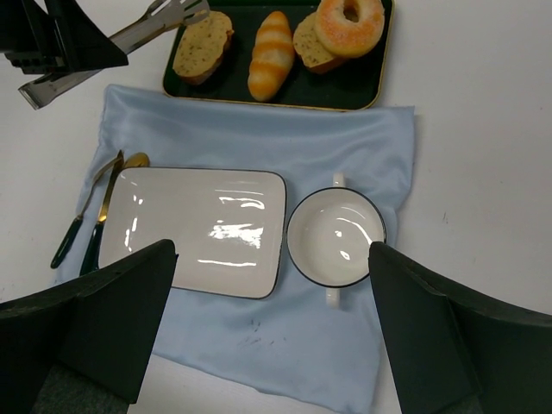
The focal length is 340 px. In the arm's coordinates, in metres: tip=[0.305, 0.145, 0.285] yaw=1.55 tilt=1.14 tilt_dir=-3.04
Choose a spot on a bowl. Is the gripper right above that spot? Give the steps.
Bowl: at (335, 237)
Spot straight below the gripper: (335, 274)
Error right in the image ≈ 0.001 m
Error up in the image ≈ 0.042 m
Image right, in the arm's axes = (cos(yaw), sin(yaw)) = (cos(1.55), sin(1.55)) = (0.021, 1.000)
Image up, in the arm's axes = (-sin(yaw), cos(yaw)) = (-1.000, 0.021)
Move = error right × image right + error up × image up = 0.001 × (0.021, 1.000) + 0.042 × (-1.000, 0.021) = (-0.042, 0.002) m
Goal = tip + move = (0.305, 0.145) + (-0.042, 0.002) = (0.263, 0.147) m
Distance to move = √((-0.042)² + 0.002²) = 0.042 m
Lined up (within 0.02 m)? 0.042 ≥ 0.02, so no
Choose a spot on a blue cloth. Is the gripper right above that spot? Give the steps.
Blue cloth: at (285, 345)
Spot straight below the gripper: (335, 274)
Error right in the image ≈ -0.064 m
Error up in the image ≈ -0.079 m
Image right, in the arm's axes = (cos(yaw), sin(yaw)) = (cos(1.55), sin(1.55)) = (0.021, 1.000)
Image up, in the arm's axes = (-sin(yaw), cos(yaw)) = (-1.000, 0.021)
Move = error right × image right + error up × image up = -0.064 × (0.021, 1.000) + (-0.079) × (-1.000, 0.021) = (0.078, -0.066) m
Goal = tip + move = (0.305, 0.145) + (0.078, -0.066) = (0.383, 0.079) m
Distance to move = √(0.078² + (-0.066)²) = 0.102 m
Lined up (within 0.02 m)? 0.102 ≥ 0.02, so no
